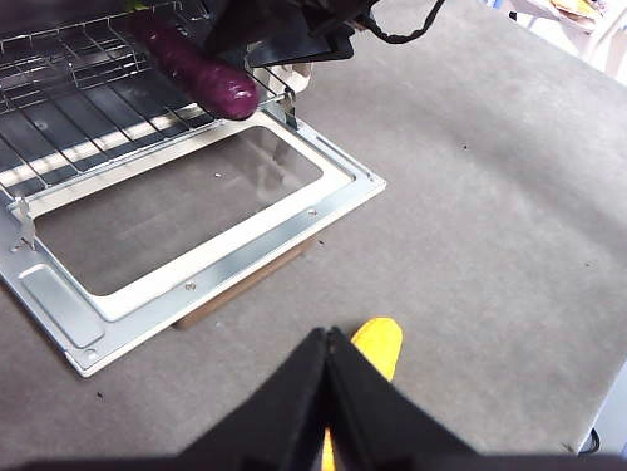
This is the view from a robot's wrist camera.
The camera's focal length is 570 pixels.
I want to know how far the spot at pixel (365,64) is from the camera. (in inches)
Around 28.4 in.

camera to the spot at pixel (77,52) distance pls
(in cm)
57.8 cm or so.

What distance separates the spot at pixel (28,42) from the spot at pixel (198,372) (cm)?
Around 39.0 cm.

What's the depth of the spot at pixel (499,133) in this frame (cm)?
Roughly 68.1 cm from the viewpoint.

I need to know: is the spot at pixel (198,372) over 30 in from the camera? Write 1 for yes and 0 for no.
0

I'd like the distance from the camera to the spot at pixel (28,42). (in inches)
22.4 in.

